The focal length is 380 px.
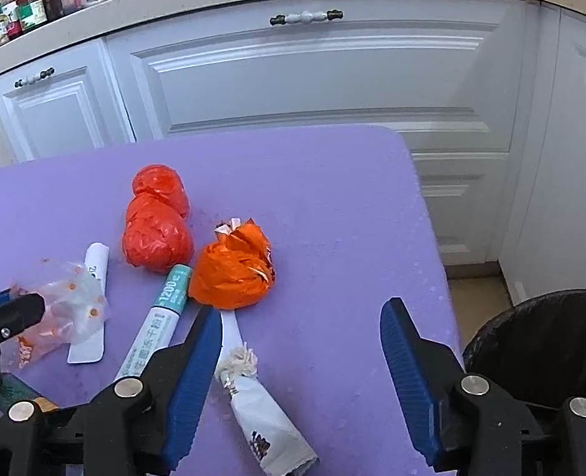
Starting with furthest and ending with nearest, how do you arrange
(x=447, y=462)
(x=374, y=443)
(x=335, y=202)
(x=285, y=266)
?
1. (x=335, y=202)
2. (x=285, y=266)
3. (x=374, y=443)
4. (x=447, y=462)

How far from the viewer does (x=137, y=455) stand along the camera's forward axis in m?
0.06

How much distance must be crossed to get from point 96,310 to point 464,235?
81.2 centimetres

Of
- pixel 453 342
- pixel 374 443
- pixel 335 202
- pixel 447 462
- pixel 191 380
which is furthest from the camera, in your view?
pixel 335 202

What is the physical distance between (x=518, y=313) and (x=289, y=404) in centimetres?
19.6

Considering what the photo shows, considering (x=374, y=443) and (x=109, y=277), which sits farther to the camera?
(x=109, y=277)

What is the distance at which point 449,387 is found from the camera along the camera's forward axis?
0.08 meters

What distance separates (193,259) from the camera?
243 mm

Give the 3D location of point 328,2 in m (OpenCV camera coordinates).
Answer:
(0.056, -0.379, 0.534)

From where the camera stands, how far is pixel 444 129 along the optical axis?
0.67 m

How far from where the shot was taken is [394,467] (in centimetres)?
13.0

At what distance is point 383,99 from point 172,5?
1.350 feet

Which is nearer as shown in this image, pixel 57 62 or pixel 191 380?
pixel 191 380

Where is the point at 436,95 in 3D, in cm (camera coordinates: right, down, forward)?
(25.9, -25.6, 62.3)

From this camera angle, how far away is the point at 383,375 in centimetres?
16.5

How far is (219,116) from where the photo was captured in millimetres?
696

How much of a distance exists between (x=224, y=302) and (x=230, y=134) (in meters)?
0.24

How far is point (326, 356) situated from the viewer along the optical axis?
0.584 feet

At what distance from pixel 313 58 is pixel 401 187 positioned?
427 mm

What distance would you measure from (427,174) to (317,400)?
664mm

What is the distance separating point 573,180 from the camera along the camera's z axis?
0.48 metres

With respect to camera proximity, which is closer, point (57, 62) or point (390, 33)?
point (390, 33)

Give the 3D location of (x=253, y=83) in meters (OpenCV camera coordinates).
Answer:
(-0.072, -0.276, 0.645)
